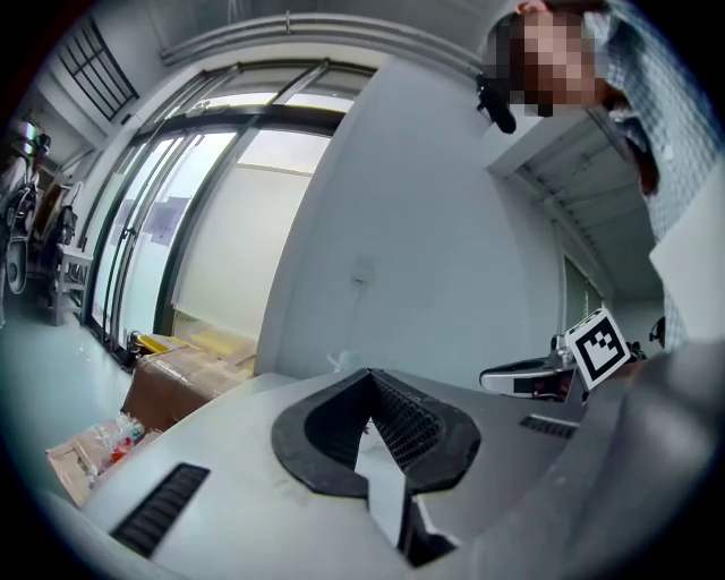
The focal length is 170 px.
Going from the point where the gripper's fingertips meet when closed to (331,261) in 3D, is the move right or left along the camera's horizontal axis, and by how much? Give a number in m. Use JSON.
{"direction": "left", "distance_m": 0.163}

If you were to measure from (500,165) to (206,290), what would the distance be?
2339 millimetres

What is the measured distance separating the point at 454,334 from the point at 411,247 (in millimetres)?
502

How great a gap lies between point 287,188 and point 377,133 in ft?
2.393

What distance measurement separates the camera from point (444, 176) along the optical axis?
93.5 centimetres

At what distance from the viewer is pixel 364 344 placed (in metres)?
0.724

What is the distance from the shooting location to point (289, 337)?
2.187 feet

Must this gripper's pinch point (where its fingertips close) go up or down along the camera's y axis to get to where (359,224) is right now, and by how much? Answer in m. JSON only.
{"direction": "up", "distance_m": 0.359}

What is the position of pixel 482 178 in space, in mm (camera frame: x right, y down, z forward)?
(882, -842, 1019)

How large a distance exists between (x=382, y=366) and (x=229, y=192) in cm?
155.0

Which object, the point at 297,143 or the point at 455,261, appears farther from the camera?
the point at 297,143

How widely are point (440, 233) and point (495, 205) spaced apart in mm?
647

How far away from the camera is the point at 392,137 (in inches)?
35.69

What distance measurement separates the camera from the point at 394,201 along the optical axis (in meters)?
0.839

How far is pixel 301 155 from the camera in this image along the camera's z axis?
112.3 cm

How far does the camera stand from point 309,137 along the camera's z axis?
45.58 inches

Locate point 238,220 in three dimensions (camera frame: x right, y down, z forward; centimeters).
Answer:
(-87.4, -46.8, 96.2)

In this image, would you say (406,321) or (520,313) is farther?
(520,313)

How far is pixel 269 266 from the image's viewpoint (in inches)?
37.92

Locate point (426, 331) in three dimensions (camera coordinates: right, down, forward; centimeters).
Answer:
(29.0, 20.7, 78.4)

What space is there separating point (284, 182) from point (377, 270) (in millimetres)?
982

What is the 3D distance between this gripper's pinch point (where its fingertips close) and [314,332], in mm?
637

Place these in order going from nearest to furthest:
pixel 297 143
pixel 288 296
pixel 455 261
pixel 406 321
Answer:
pixel 288 296, pixel 406 321, pixel 455 261, pixel 297 143

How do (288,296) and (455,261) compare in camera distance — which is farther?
(455,261)

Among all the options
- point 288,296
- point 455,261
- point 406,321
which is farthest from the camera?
point 455,261

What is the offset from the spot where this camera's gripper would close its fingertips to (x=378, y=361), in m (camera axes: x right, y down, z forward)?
(0.049, 0.275, 0.615)

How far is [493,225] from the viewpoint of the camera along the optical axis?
96.8 cm
